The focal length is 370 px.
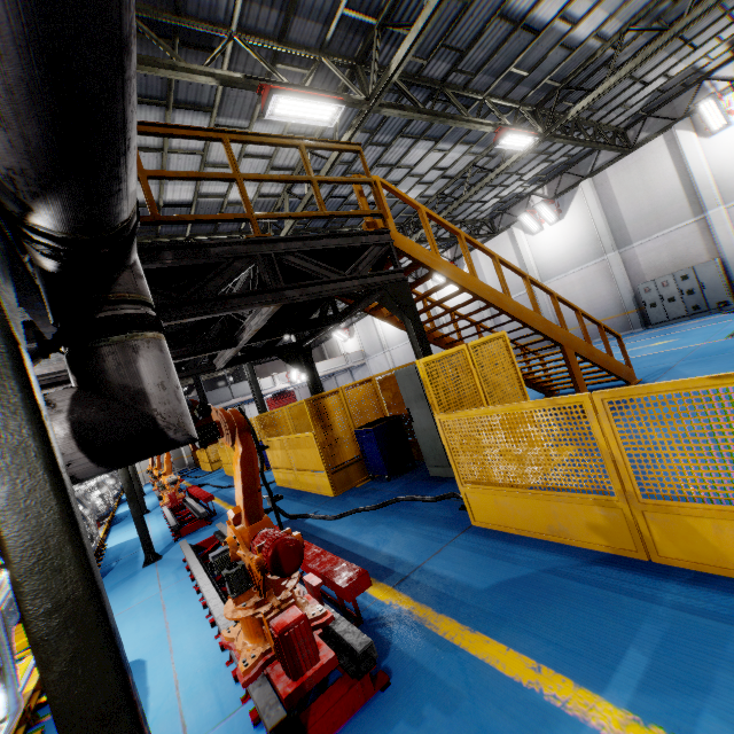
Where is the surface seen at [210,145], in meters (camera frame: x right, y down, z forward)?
(-4.01, -5.68, 9.39)

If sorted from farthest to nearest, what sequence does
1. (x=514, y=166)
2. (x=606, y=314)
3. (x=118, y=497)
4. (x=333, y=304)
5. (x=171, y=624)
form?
(x=118, y=497) > (x=606, y=314) > (x=514, y=166) > (x=333, y=304) > (x=171, y=624)

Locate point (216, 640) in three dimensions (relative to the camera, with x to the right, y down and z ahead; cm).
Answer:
(-171, 310, 416)

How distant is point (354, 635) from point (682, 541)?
2.68m

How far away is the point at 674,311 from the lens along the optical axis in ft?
54.2

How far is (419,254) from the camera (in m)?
5.90

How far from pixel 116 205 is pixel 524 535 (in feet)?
15.0

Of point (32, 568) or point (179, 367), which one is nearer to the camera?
point (32, 568)

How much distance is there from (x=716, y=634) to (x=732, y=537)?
0.70 meters

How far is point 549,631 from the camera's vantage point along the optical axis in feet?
9.05

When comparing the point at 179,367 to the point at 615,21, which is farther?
the point at 615,21

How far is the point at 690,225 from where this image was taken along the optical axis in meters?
15.8

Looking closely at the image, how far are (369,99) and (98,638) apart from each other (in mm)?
9947

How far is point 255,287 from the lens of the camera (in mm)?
4738

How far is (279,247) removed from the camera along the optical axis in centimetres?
440

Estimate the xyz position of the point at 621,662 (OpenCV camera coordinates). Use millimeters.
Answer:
(1626, 1891, 2350)

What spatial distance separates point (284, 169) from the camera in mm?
11273

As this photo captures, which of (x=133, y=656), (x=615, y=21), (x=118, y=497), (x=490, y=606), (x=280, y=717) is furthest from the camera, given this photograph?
(x=118, y=497)

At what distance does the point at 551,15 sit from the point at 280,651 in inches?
531

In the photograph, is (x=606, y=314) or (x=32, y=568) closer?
(x=32, y=568)

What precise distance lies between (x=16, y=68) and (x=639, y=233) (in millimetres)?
22123

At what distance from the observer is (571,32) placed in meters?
9.73

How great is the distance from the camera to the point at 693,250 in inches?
630
